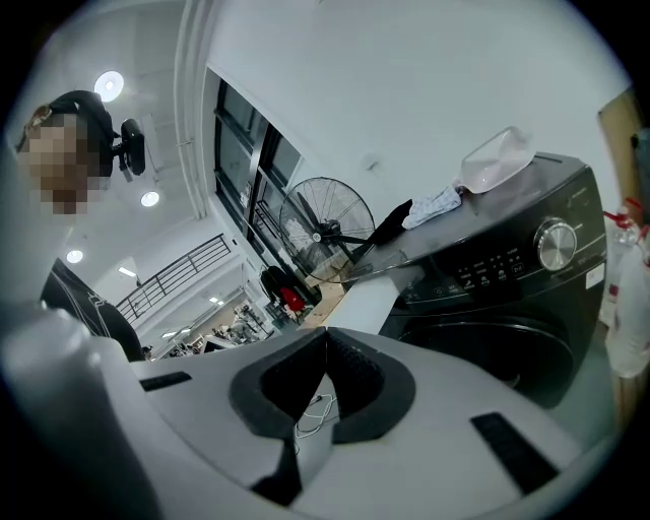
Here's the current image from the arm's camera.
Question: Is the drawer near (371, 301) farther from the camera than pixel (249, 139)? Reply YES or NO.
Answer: NO

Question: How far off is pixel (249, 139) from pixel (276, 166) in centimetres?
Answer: approximately 89 cm

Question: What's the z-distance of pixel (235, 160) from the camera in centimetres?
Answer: approximately 286 cm

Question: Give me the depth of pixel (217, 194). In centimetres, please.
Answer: approximately 431 cm

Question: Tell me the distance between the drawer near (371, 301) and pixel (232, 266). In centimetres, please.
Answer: approximately 561 cm

